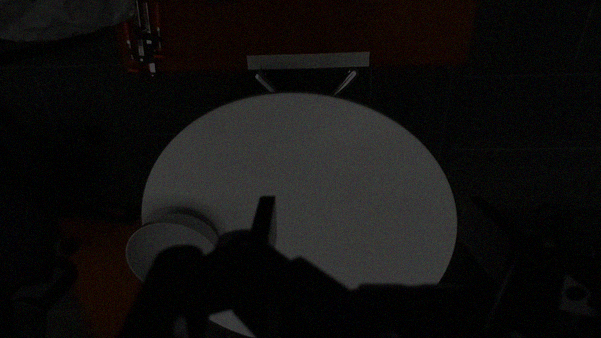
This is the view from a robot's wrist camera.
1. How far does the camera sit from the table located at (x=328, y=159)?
59 centimeters
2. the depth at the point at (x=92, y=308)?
190 centimeters
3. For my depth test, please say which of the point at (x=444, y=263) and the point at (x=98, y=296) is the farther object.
the point at (x=98, y=296)
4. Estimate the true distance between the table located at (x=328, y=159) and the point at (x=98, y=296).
183 centimeters
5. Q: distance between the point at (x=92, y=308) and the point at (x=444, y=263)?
196 centimeters
